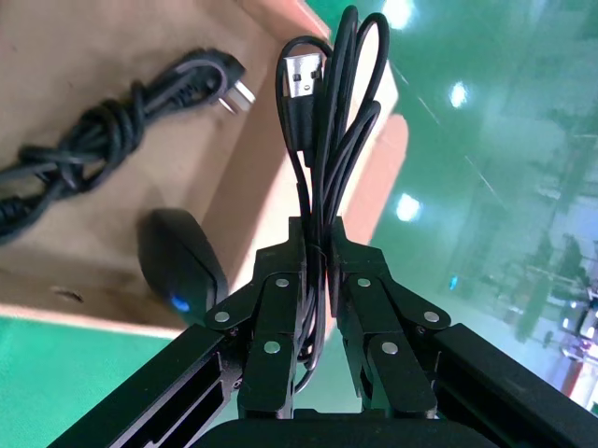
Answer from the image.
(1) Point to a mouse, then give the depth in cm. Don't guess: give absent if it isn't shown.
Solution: (178, 266), 24 cm
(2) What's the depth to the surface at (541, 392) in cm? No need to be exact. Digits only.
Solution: 8
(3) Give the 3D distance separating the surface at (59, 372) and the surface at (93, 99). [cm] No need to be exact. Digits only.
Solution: 18
